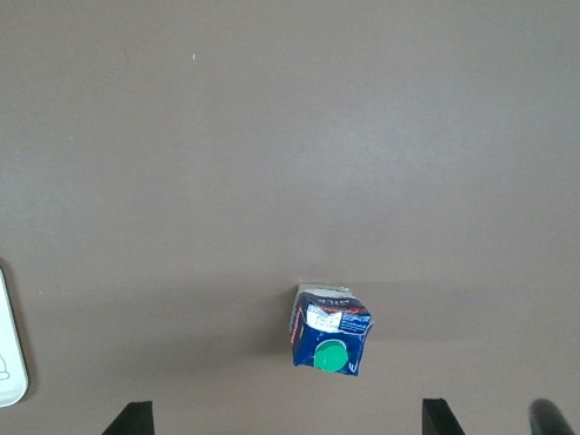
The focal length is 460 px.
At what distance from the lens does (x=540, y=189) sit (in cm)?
62.7

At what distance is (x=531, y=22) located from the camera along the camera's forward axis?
0.62m

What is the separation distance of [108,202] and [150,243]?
0.08 metres

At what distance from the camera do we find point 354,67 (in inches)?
24.95

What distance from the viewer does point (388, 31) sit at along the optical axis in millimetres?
630

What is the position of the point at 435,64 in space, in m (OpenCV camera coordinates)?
(0.202, -0.212, 0.628)

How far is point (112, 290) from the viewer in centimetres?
65.9

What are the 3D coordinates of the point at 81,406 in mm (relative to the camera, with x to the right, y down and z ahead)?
(-304, 277, 667)

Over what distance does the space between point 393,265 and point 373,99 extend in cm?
23.4

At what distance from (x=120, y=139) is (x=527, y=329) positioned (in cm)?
64.1

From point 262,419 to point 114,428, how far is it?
570 mm

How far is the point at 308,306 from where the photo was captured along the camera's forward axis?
1.500ft

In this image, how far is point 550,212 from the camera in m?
0.63

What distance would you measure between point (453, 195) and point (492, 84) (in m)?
0.16

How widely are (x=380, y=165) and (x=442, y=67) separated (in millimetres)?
159

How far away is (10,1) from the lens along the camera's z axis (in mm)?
652

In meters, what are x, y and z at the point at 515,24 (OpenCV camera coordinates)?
(0.313, -0.268, 0.621)

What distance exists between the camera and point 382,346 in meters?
0.64

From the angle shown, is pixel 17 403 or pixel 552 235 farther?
pixel 17 403
